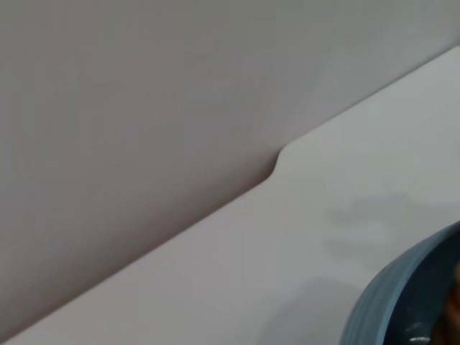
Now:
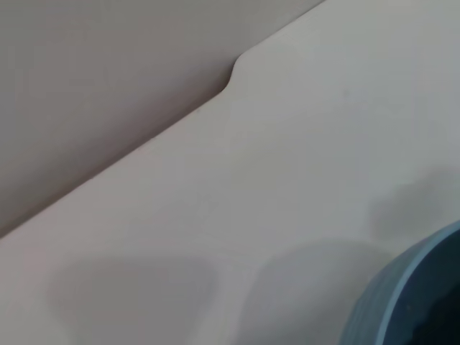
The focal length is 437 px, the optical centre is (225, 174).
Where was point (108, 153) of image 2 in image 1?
[155, 234]
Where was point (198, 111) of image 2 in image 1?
[243, 197]
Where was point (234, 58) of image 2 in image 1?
[277, 150]
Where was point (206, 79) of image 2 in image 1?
[252, 168]
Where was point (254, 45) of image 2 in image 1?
[297, 139]
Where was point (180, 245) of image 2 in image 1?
[222, 329]
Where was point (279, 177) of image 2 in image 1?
[324, 264]
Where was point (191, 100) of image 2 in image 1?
[236, 187]
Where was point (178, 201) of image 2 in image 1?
[221, 284]
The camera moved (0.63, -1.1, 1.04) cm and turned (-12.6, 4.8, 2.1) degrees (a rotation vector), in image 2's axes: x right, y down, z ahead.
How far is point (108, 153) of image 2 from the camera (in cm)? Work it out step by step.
Same point in image 1: (155, 234)
Lens distortion: small
With the camera's turn undone = (155, 234) rotated by (12.6, -4.8, -2.1) degrees = (118, 141)
Parallax in y = 141 − 153 = -12 px
Pixels from centre = 141 − 174 = -33 px
Depth = (focal length × move down − pixels from centre × move ahead) ÷ parallax = (437 × (-1.1) − (-33) × 1.04) ÷ (-12) = (-480.7 − (-34.32)) ÷ (-12) = -446.38 ÷ (-12) = 37.2 cm
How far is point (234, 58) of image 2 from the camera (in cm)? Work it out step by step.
Same point in image 1: (277, 150)
Lens distortion: small
With the camera's turn undone = (277, 150) rotated by (12.6, -4.8, -2.1) degrees = (239, 50)
Parallax in y = 50 − 58 = -8 px, too small to triangulate
Depth by eye ≈ 42.6 cm
